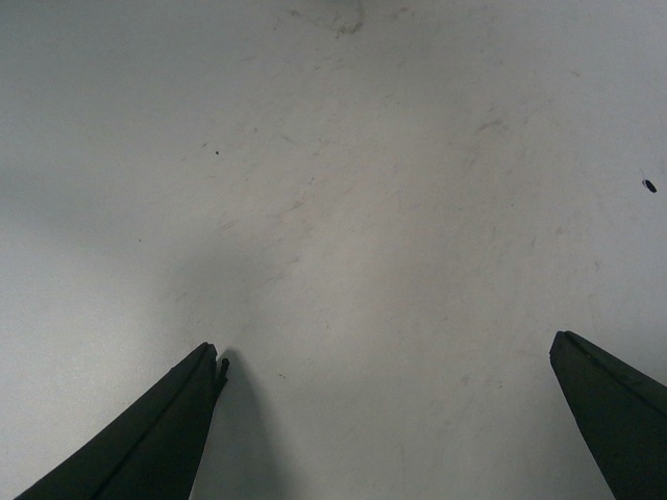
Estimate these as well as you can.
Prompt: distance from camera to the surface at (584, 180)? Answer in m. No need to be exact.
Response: Roughly 0.13 meters.

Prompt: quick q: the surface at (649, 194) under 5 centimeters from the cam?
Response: No.

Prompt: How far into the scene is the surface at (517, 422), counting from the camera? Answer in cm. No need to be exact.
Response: Maybe 10 centimeters.

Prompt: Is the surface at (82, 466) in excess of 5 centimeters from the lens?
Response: Yes.

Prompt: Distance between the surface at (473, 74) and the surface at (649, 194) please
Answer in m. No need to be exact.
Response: Approximately 0.07 meters.

